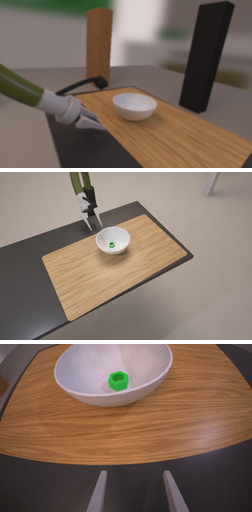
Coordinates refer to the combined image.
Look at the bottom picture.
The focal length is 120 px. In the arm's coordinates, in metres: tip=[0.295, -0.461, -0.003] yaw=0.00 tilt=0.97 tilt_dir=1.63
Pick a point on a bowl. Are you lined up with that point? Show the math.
Bowl: at (109, 358)
Going straight down, the gripper lands at: (135, 474)
Gap right in the image ≈ -0.051 m
Gap up in the image ≈ 0.222 m
Image right, in the arm's axes = (cos(yaw), sin(yaw)) = (cos(0.00), sin(0.00)) = (1.000, 0.000)
Image up, in the arm's axes = (-sin(yaw), cos(yaw)) = (0.000, 1.000)
Move = gap right × image right + gap up × image up = -0.051 × (1.000, 0.000) + 0.222 × (0.000, 1.000) = (-0.051, 0.222) m
Goal = tip + move = (0.295, -0.461) + (-0.051, 0.222) = (0.244, -0.239) m
Length of the move = √((-0.051)² + 0.222²) = 0.228 m
Lined up (within 0.02 m)? 0.228 ≥ 0.02, so no
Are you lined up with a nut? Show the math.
Nut: at (117, 377)
Going straight down, the gripper lands at: (135, 474)
Gap right in the image ≈ -0.029 m
Gap up in the image ≈ 0.162 m
Image right, in the arm's axes = (cos(yaw), sin(yaw)) = (cos(0.00), sin(0.00)) = (1.000, 0.000)
Image up, in the arm's axes = (-sin(yaw), cos(yaw)) = (0.000, 1.000)
Move = gap right × image right + gap up × image up = -0.029 × (1.000, 0.000) + 0.162 × (0.000, 1.000) = (-0.029, 0.162) m
Goal = tip + move = (0.295, -0.461) + (-0.029, 0.162) = (0.266, -0.299) m
Length of the move = √((-0.029)² + 0.162²) = 0.165 m
Lined up (within 0.02 m)? 0.165 ≥ 0.02, so no
